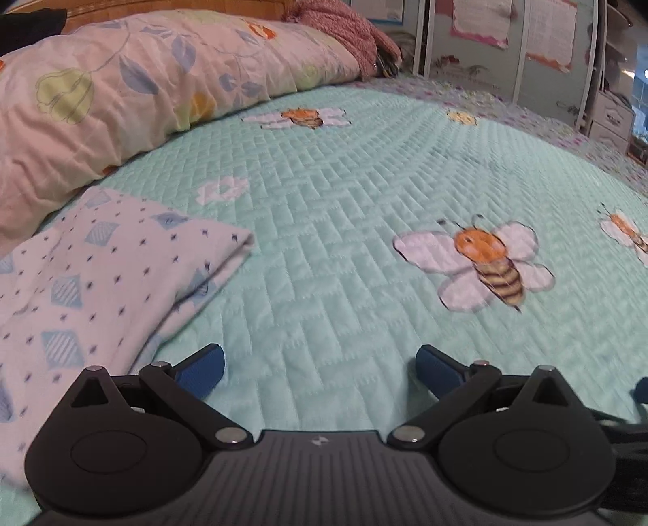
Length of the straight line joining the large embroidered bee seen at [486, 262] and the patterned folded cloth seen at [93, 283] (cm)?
27cm
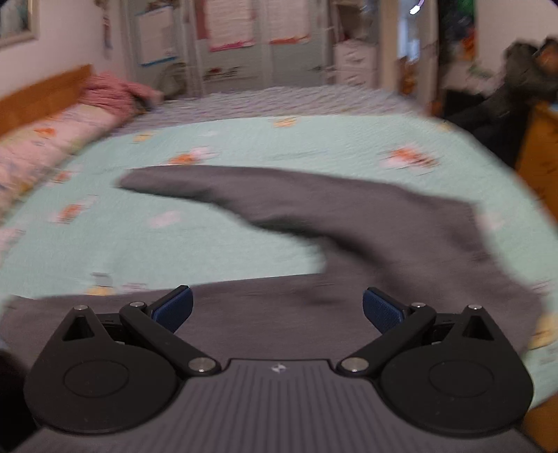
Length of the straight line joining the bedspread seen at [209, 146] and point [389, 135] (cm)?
53cm
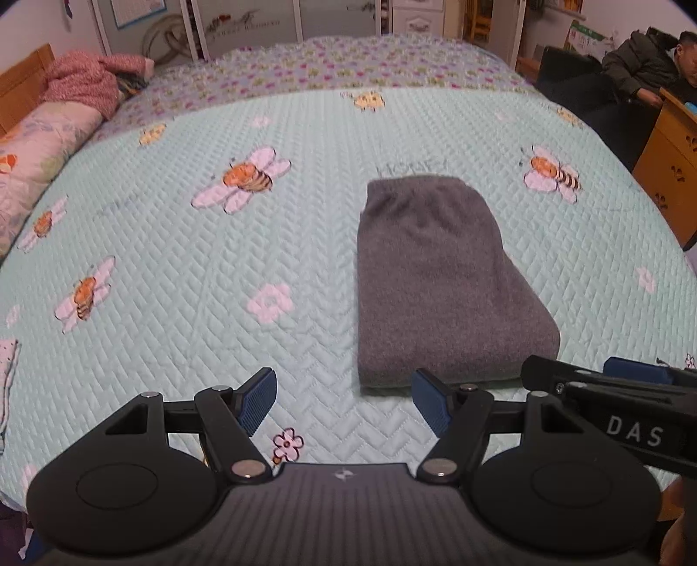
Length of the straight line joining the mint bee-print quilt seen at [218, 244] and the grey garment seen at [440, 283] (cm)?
30cm
